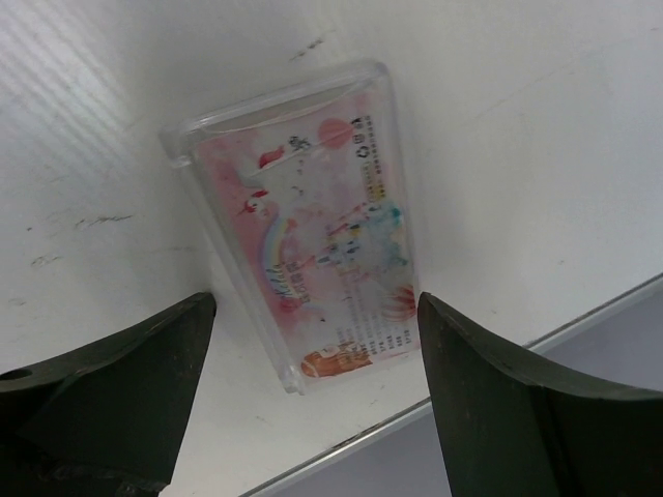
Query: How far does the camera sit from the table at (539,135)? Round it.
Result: Estimated at 5 inches.
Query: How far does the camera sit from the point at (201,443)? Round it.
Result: Estimated at 8 inches.
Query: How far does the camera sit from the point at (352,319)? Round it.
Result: Estimated at 6 inches.
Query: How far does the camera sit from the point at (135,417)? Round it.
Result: Estimated at 3 inches.
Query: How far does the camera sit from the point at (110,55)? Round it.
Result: Estimated at 4 inches.
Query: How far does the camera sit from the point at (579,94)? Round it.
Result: Estimated at 5 inches.
